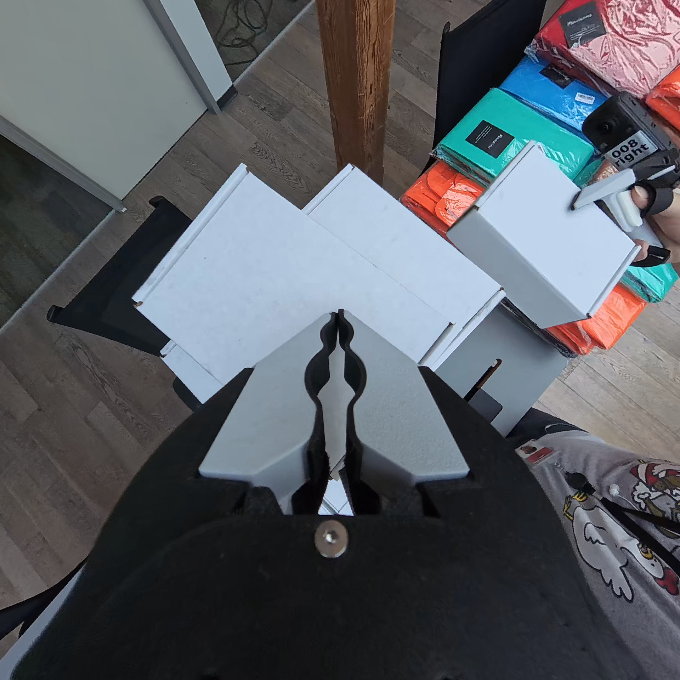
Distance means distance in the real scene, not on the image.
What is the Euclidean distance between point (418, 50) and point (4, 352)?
3.479 meters
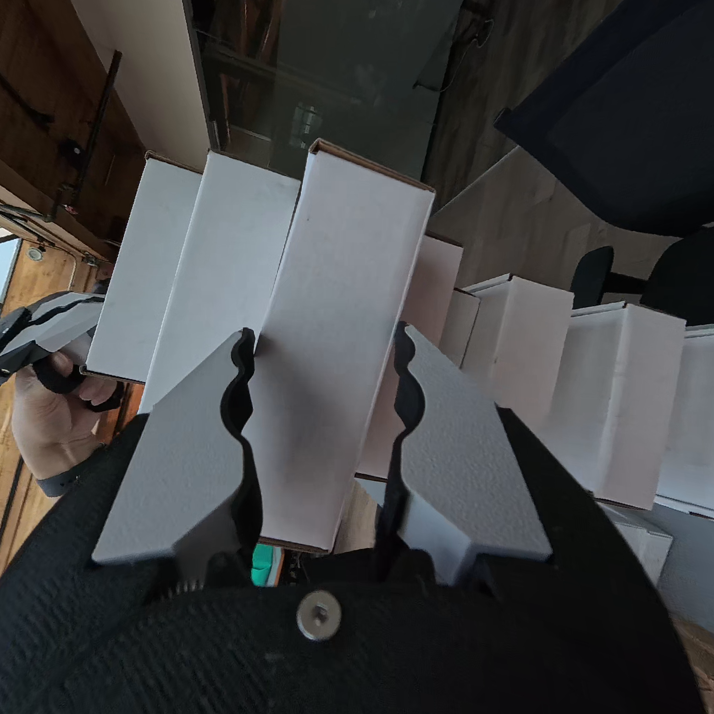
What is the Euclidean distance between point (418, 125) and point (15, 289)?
4.949 meters
